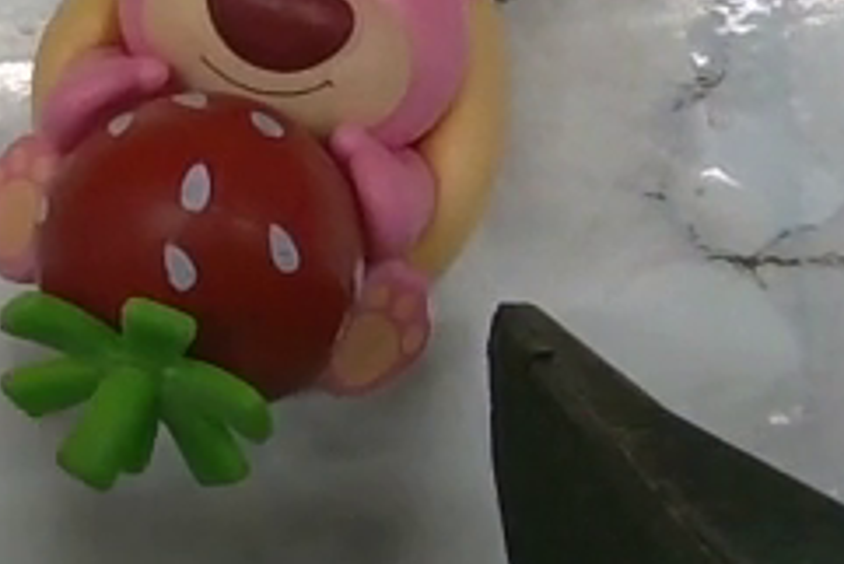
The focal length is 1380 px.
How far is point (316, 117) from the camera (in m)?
0.133
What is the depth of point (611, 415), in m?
0.110
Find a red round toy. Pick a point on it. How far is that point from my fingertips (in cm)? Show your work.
Where the fingertips would meet: at (219, 347), depth ≈ 14.9 cm
Red round toy: at (201, 208), depth ≈ 11.7 cm
Forward = object depth - fingertip depth = 11.7 - 14.9 = -3.2 cm
Right of the fingertips ≈ 0.0 cm
Down from the fingertips ≈ -1.6 cm
Total distance = √(forward² + right² + down²) = √((-3.2)² + 0.0² + (-1.6)²) = 3.6 cm
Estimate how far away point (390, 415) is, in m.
0.168
